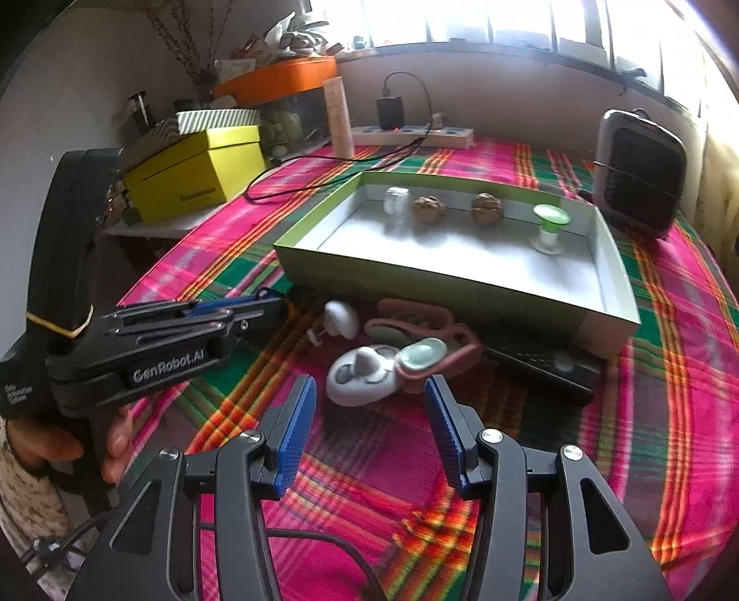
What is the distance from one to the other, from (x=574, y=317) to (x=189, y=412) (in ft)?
0.77

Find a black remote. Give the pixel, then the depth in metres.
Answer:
[540, 365], 0.117 metres

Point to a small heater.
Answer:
(637, 174)

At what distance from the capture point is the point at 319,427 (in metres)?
0.14

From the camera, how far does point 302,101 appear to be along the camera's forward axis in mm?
479

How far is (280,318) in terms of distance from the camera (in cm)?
17.9

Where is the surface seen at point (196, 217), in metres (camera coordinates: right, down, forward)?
(-0.275, -0.151, 0.383)

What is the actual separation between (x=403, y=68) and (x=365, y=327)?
62.3 centimetres

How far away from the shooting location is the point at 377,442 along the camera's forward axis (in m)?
0.13

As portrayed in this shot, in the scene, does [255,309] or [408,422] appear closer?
[408,422]

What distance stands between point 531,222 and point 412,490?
24.3 centimetres

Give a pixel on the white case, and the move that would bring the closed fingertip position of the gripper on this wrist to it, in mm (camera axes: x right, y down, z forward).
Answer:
(362, 375), offset (-3, -6, 2)

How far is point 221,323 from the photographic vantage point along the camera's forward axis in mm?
117

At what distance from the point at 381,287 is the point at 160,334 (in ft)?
0.41

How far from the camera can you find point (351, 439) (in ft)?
0.43

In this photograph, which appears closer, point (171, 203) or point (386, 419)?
point (386, 419)

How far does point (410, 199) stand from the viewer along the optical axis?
25.3 centimetres

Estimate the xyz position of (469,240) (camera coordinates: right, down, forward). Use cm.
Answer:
(8.5, -5.8, 22.1)

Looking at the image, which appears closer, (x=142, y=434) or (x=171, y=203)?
(x=142, y=434)

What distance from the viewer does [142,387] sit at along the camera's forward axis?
7.3cm
